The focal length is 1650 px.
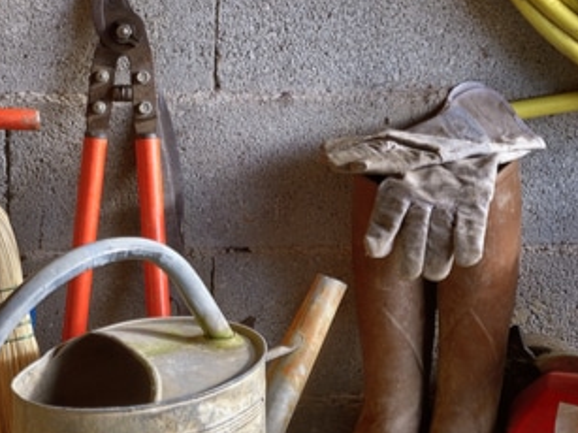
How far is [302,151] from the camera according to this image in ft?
9.77

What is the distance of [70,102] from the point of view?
2.89 metres

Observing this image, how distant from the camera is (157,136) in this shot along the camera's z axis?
2.83 meters

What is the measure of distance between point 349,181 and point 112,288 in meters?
0.47

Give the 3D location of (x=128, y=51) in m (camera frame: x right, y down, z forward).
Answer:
(-0.27, -0.28, 2.81)

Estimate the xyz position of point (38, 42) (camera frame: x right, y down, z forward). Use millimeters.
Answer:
(-435, -302, 2845)

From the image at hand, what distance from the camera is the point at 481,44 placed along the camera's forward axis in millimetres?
2957

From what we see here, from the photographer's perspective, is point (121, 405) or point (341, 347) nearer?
point (121, 405)

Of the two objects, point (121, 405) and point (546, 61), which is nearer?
point (121, 405)

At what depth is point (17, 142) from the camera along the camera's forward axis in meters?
2.89

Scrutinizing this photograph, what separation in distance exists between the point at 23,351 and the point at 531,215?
984 millimetres

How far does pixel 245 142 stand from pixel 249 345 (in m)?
0.49

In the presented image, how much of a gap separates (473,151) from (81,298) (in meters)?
0.71

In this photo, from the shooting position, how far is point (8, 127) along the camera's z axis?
2564mm

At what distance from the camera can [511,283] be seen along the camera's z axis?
2.84m

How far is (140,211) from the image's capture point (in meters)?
2.85

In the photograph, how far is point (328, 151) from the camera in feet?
9.26

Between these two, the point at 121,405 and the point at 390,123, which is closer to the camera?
the point at 121,405

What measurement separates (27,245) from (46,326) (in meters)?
0.16

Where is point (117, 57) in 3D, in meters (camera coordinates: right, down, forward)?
(-0.29, -0.27, 2.82)

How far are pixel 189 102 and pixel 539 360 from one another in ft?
2.55
